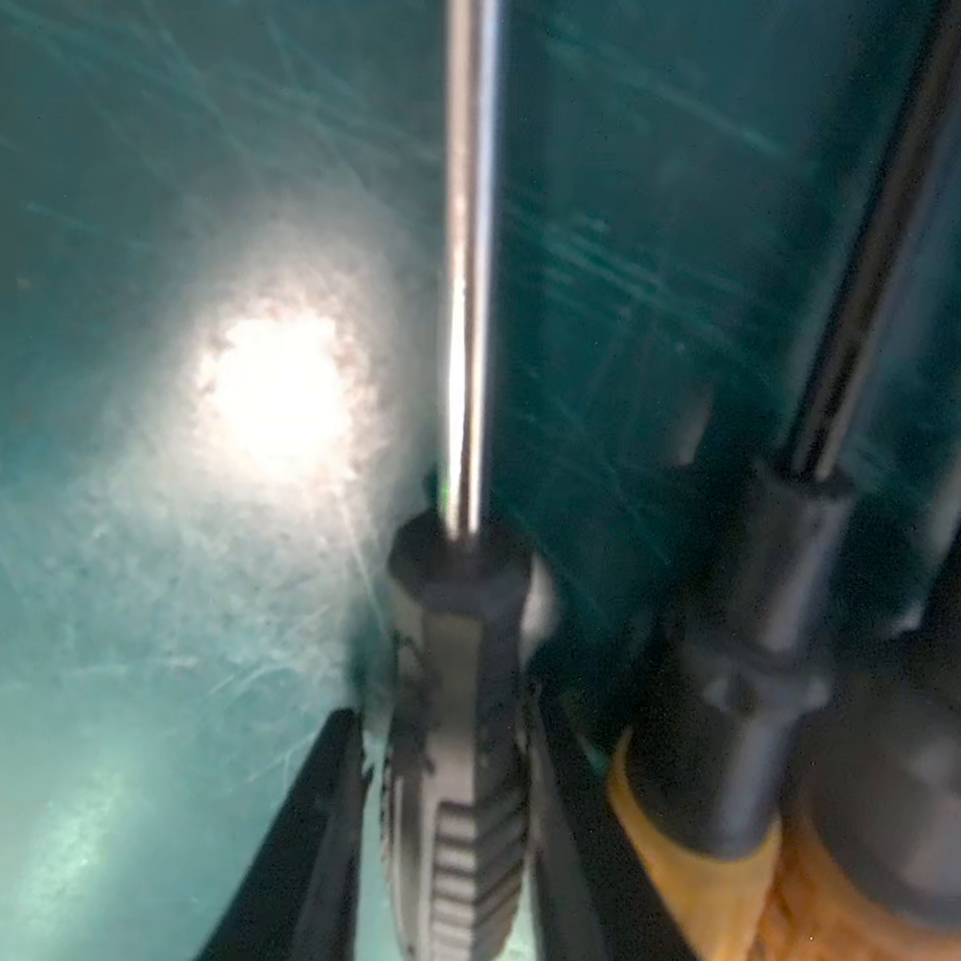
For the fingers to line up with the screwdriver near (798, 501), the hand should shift 0.029m right.
